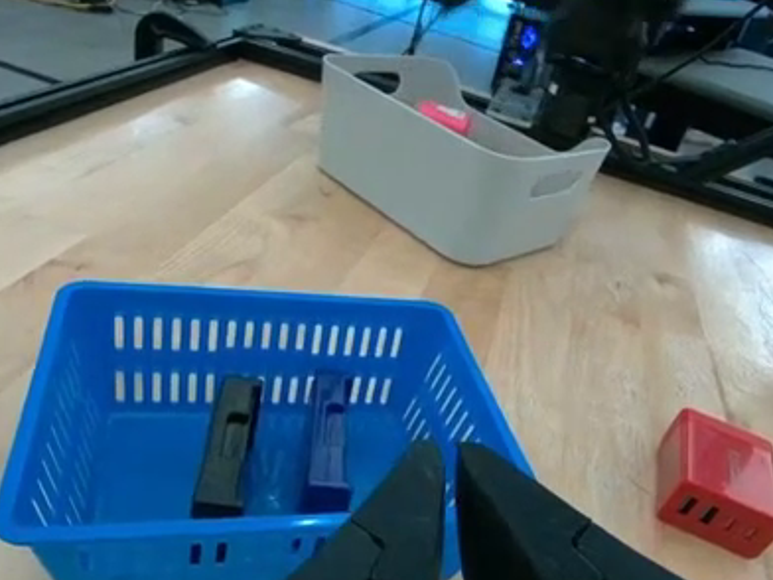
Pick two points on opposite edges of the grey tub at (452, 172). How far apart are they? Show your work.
True size ≈ 20.7 cm
Opposite edges: (322, 97), (572, 222)
Size in pixels = √((572 - 322)² + (222 - 97)²) = 280 px
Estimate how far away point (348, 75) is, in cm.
44.7
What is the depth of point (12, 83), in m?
2.743
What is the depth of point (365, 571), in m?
0.064
